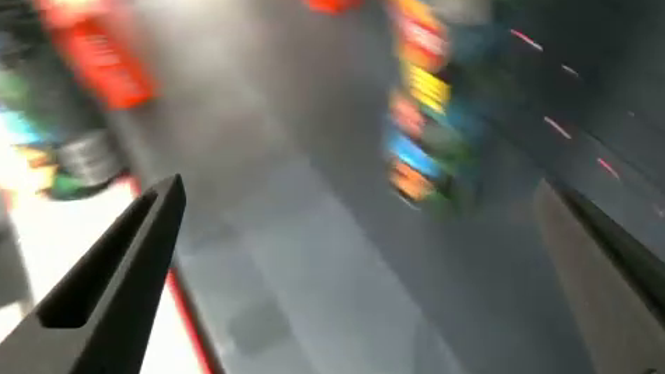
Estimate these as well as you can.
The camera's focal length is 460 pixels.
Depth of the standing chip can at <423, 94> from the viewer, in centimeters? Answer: 27.9 centimeters
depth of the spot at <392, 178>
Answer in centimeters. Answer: 39.0 centimeters
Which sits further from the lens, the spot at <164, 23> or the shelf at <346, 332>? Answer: the spot at <164, 23>
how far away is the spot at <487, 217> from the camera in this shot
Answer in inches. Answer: 14.1 inches
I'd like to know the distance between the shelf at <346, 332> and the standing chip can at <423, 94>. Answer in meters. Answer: 0.170 meters
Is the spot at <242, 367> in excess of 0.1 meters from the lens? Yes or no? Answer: yes
